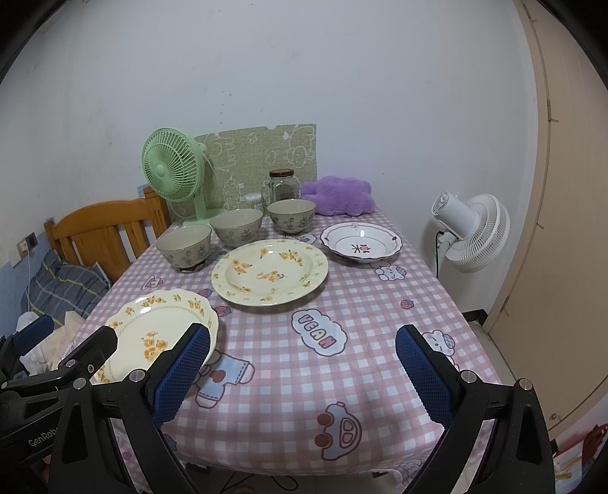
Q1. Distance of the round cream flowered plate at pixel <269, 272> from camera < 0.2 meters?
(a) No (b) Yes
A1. a

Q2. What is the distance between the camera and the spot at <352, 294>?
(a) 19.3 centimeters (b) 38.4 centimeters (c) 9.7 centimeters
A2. b

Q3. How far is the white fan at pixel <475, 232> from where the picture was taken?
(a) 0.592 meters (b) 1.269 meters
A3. a

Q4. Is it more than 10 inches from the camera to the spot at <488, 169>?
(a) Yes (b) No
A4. a

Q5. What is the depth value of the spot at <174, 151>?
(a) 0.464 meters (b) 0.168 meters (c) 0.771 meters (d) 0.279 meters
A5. a

